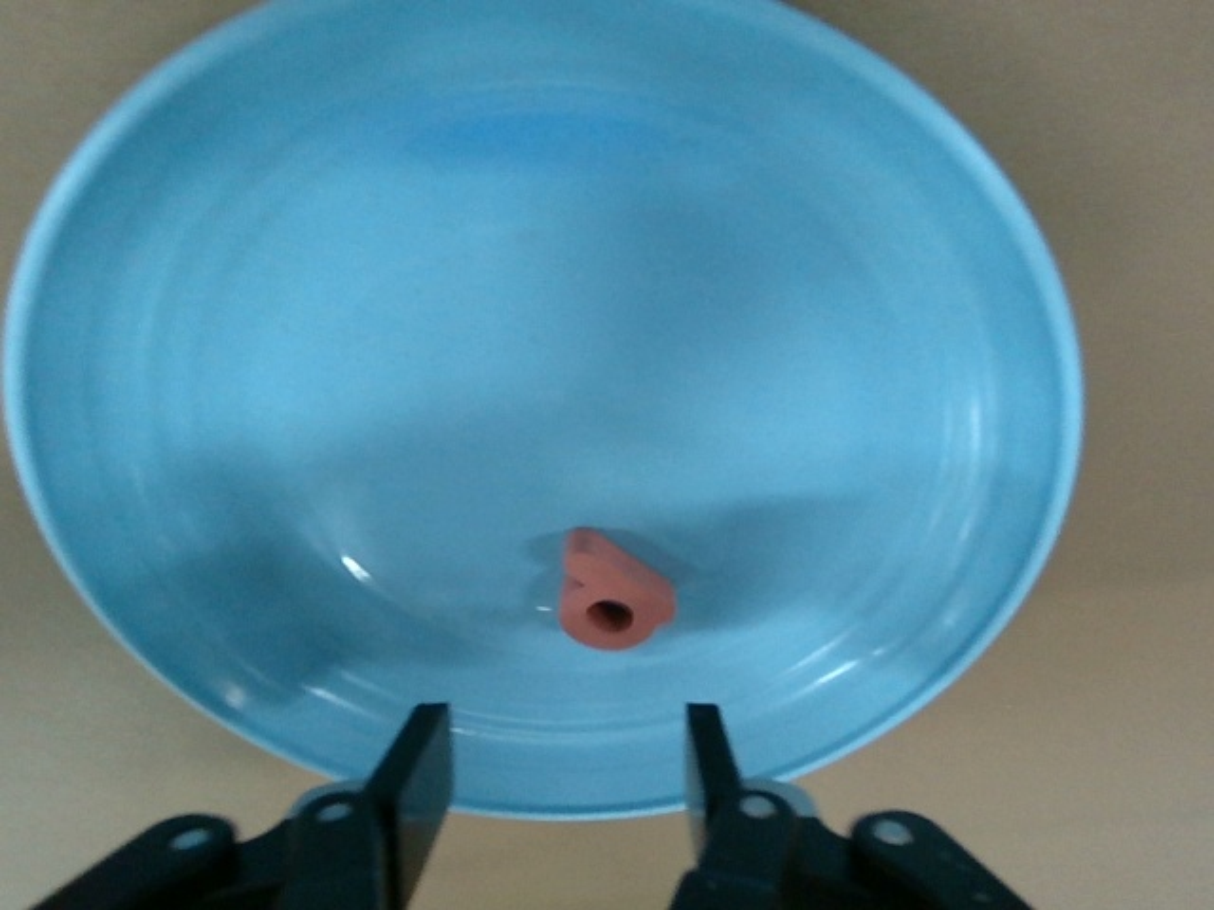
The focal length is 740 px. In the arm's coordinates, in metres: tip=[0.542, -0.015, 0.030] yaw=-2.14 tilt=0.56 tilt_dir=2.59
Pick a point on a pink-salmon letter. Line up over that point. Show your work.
Pink-salmon letter: at (615, 590)
Going straight down, the gripper lands at: (569, 648)
Error right in the picture ≈ 0.012 m
Error up in the picture ≈ 0.023 m
Picture right, in the arm's axes = (cos(yaw), sin(yaw)) = (cos(-2.14), sin(-2.14)) = (-0.539, -0.842)
Picture up, in the arm's axes = (-sin(yaw), cos(yaw)) = (0.842, -0.539)
Move = error right · picture right + error up · picture up = 0.012 · (-0.539, -0.842) + 0.023 · (0.842, -0.539) = (0.013, -0.023) m
Goal = tip + move = (0.542, -0.015) + (0.013, -0.023) = (0.555, -0.038) m
Distance to move = √(0.013² + (-0.023)²) = 0.026 m
Lined up before moving (within 0.02 m)? 0.026 ≥ 0.02, so no
